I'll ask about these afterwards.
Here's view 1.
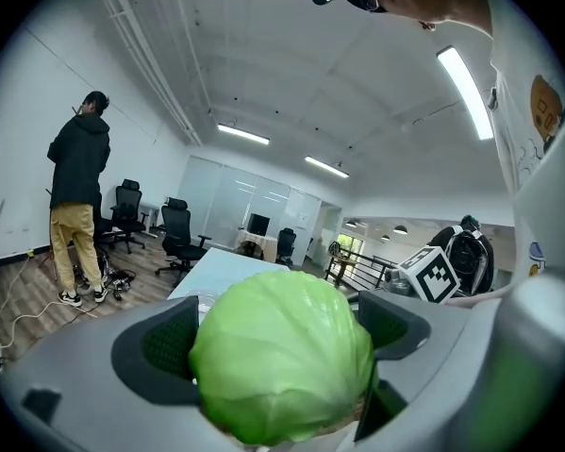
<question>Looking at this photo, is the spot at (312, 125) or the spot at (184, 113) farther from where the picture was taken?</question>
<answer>the spot at (312, 125)</answer>
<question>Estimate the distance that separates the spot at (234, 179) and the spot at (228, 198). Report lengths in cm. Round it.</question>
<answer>58 centimeters</answer>
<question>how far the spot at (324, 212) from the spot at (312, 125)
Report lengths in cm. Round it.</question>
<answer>315 centimeters</answer>
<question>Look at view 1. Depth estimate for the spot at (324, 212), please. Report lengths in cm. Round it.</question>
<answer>540 centimeters</answer>
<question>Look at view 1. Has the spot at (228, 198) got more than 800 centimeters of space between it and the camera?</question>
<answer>no</answer>
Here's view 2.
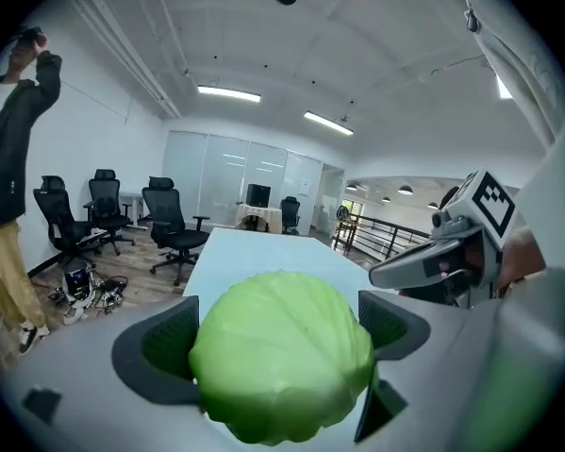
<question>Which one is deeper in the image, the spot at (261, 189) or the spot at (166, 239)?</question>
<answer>the spot at (261, 189)</answer>
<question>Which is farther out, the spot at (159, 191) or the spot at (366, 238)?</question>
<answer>the spot at (366, 238)</answer>
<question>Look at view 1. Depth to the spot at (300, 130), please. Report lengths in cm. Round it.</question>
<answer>334 centimeters</answer>
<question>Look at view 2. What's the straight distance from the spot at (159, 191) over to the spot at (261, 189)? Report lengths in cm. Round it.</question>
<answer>197 centimeters</answer>
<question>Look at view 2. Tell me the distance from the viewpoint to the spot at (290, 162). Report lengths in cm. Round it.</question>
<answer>381 centimeters</answer>
